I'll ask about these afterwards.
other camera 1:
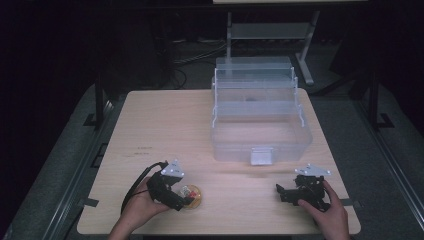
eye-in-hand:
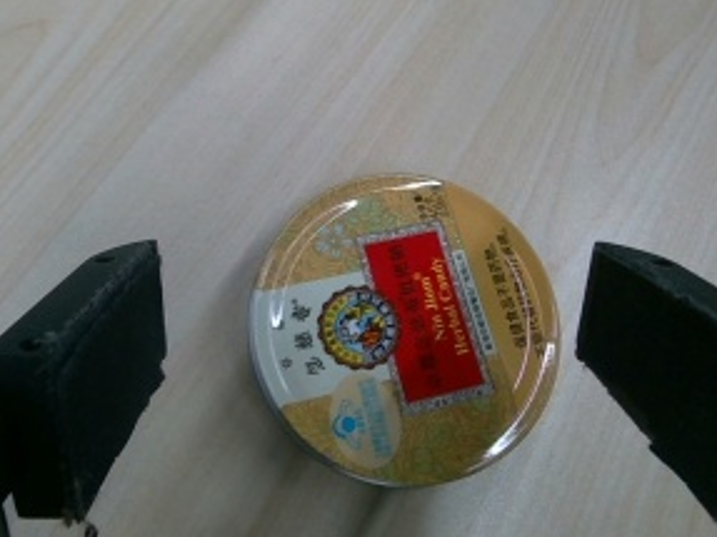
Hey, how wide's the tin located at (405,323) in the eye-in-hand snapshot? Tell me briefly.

Somewhere near 69 millimeters.

